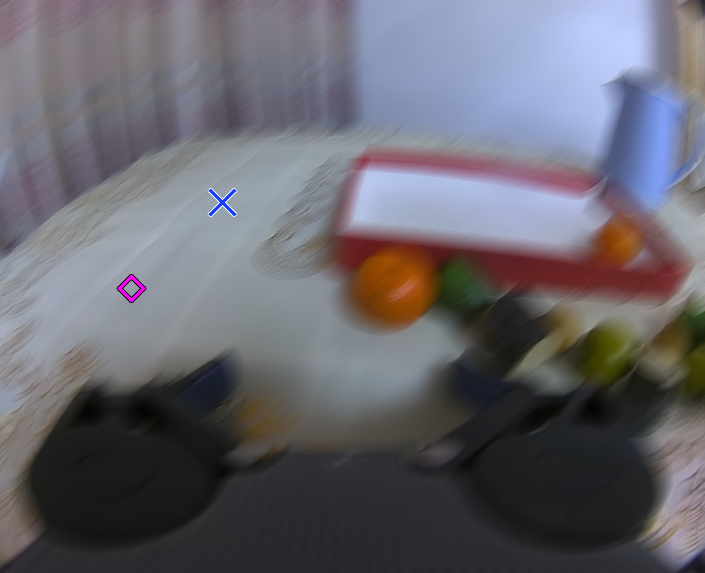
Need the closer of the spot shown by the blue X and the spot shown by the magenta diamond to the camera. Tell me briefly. The spot shown by the magenta diamond is closer to the camera.
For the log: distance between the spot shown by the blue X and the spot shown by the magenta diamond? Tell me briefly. It comes to 14.6 centimetres.
